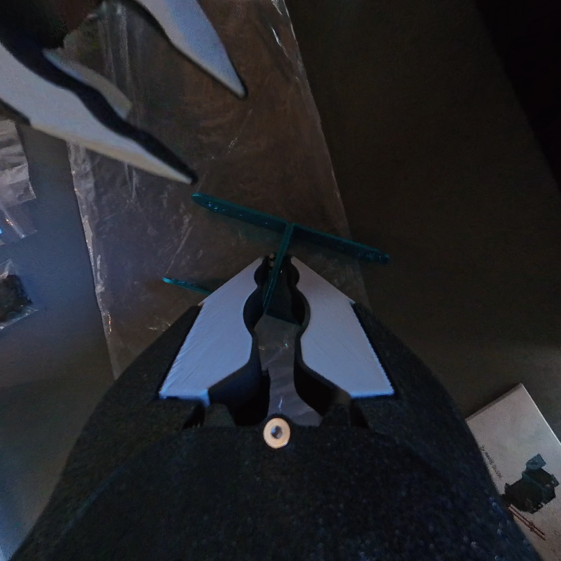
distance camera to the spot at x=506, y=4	15.7 centimeters.
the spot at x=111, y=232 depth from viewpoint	16.1 centimeters.
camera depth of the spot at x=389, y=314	16.0 centimeters.
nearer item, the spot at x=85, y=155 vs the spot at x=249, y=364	The spot at x=249, y=364.
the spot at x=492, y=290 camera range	16.1 centimeters.
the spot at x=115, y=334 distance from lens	15.7 centimeters.
